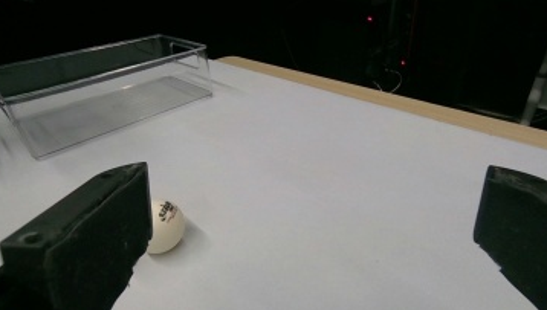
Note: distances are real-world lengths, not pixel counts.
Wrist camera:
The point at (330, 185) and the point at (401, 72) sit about 155.4 cm from each other.
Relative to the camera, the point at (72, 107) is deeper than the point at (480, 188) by 12.4 cm.
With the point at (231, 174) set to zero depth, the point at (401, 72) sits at 133.7 cm.
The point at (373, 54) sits 156.3 cm from the camera.
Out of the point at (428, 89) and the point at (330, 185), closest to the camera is the point at (330, 185).
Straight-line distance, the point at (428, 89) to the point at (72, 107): 146.4 cm.
